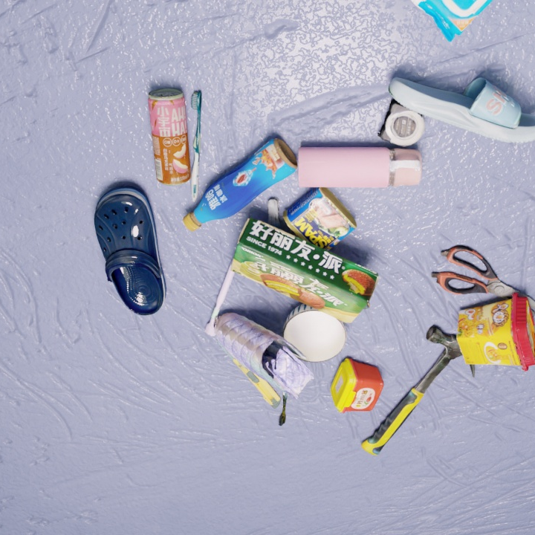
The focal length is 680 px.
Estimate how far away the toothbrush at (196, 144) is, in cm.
113.2
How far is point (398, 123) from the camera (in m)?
1.074
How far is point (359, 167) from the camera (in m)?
1.067
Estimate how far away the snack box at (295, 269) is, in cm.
116.4
